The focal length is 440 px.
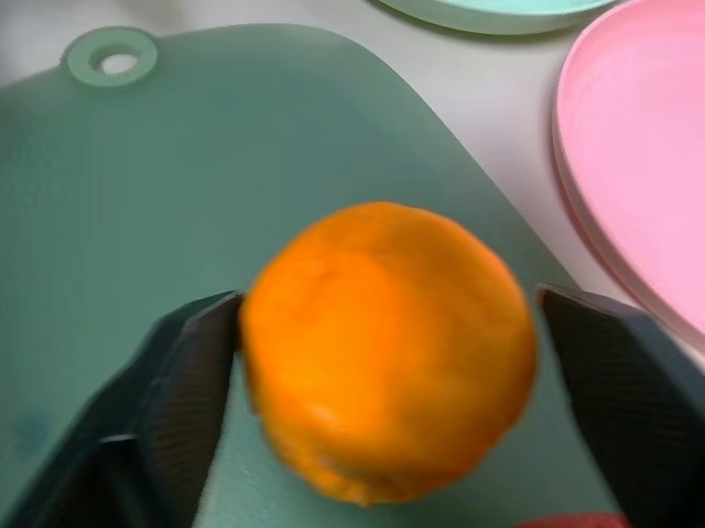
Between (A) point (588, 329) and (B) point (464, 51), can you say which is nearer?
(A) point (588, 329)

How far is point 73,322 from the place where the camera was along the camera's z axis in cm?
13.5

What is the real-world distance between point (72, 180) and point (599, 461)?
175 millimetres

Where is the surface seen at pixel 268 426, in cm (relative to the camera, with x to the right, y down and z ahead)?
(-1.4, 3.0, 8.0)

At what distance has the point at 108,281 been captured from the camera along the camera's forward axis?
0.141m

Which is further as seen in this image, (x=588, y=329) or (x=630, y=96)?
(x=630, y=96)

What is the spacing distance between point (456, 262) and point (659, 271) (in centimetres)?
12.9

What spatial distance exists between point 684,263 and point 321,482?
0.563ft

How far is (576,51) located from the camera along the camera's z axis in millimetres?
192

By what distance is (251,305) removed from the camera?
3.36 inches

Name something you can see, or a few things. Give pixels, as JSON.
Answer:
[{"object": "pink apple", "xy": [574, 519]}]

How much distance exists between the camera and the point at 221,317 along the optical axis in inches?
3.19

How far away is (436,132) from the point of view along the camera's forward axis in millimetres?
185

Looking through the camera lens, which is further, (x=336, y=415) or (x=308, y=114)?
(x=308, y=114)

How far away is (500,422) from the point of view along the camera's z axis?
7.6cm

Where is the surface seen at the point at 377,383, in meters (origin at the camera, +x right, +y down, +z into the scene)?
(0.005, 0.020, 0.072)

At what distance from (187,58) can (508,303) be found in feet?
0.563

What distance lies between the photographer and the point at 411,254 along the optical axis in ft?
0.276
